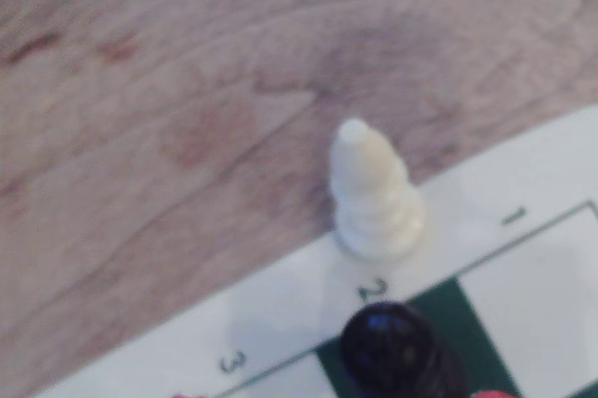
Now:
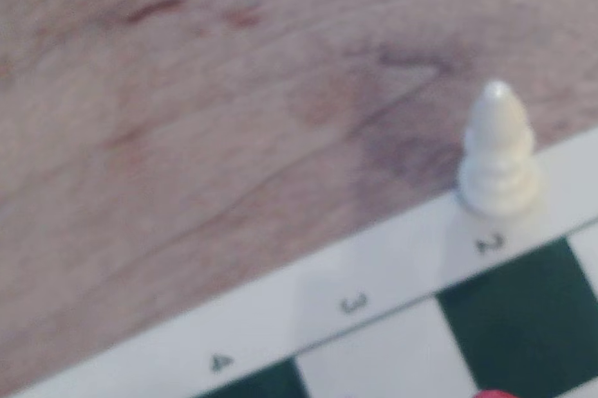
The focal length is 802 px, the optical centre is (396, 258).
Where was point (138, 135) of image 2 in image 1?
[18, 186]
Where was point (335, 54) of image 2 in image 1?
[208, 86]
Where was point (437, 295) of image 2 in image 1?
[318, 350]
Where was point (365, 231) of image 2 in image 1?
[241, 282]
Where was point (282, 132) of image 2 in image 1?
[155, 176]
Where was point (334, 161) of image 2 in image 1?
[208, 206]
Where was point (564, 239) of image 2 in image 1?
[454, 280]
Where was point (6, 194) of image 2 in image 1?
out of view
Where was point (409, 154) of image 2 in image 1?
[285, 193]
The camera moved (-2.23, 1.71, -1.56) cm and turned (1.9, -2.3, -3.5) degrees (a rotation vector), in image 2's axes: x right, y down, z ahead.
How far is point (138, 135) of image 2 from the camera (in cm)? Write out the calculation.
In image 1: (18, 186)
Lens distortion: too large to triangulate
Estimated depth ≈ 22.8 cm
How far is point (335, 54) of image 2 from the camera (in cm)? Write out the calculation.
In image 1: (208, 86)
Lens distortion: too large to triangulate
Estimated depth ≈ 22.9 cm
